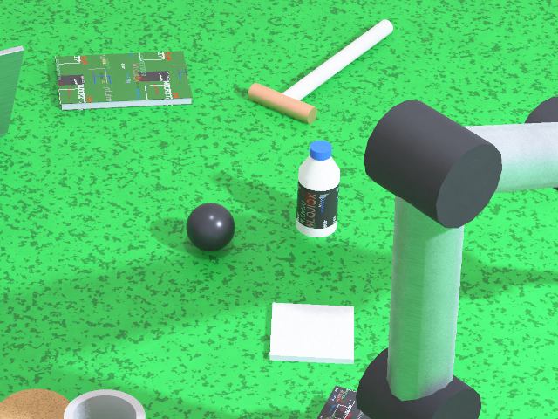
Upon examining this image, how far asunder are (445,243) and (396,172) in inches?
4.04

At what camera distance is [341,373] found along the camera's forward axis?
8.134 feet

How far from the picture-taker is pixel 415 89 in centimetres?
303.3

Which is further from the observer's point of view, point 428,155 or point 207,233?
point 207,233

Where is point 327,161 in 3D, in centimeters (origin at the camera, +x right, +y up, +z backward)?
(6.6, 6.5, -265.8)

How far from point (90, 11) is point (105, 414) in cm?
99.9

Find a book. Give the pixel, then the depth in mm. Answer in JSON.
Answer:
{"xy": [123, 80], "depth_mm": 2997}

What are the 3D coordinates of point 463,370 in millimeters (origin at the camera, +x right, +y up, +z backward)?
(235, -205, -2492)

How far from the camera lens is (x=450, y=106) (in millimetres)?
2998

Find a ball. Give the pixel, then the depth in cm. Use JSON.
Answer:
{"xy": [210, 227], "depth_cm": 263.1}

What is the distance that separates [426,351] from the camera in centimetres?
214.0

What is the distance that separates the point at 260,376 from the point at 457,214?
1.789 feet

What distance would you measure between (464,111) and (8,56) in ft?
2.353

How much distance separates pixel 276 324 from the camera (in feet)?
8.333

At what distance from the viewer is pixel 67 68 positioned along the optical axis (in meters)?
3.019

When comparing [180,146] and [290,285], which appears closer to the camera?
[290,285]

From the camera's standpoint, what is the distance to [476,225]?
274.8 centimetres

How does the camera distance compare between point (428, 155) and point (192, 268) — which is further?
point (192, 268)

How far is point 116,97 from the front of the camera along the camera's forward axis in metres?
2.958
